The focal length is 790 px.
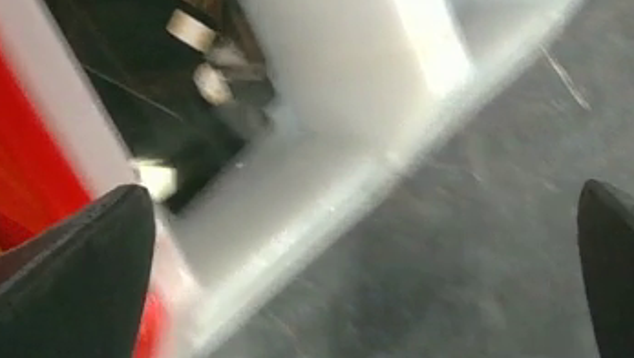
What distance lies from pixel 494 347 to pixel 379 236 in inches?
3.87

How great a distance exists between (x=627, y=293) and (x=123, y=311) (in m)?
0.081

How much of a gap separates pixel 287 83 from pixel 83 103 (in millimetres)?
126

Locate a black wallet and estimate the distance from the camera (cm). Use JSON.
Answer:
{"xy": [114, 11], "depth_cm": 25.4}

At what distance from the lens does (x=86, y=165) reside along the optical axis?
185mm

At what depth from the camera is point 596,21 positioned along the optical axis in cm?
45.5

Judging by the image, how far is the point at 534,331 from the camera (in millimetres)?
420

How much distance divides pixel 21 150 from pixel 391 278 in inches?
8.11

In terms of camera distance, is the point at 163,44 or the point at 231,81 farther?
the point at 231,81

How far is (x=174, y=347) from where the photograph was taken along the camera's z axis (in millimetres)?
228

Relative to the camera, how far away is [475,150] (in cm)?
38.8

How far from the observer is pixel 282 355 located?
0.319 m

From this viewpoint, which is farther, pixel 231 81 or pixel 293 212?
pixel 231 81

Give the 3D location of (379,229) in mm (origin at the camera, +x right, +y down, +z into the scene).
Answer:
(28, 21, 349)

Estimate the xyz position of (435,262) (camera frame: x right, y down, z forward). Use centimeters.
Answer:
(5.6, 3.8, 37.1)

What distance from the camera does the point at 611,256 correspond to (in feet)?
0.415

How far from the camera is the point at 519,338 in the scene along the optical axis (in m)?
0.412
